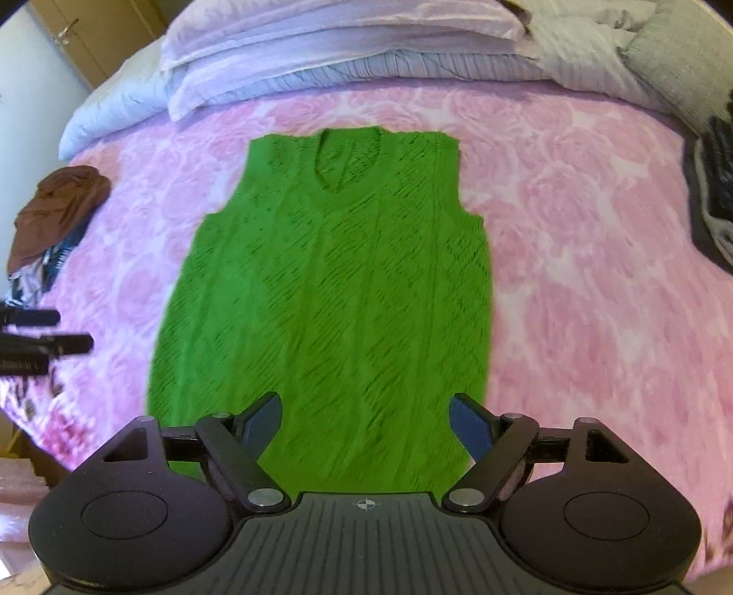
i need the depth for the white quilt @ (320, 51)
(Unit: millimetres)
518
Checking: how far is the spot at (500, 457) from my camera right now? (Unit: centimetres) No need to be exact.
7
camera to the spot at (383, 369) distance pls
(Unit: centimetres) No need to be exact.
35
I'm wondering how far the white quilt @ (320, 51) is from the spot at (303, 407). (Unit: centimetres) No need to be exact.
63
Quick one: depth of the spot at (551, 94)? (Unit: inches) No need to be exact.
19
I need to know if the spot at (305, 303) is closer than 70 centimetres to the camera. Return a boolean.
True
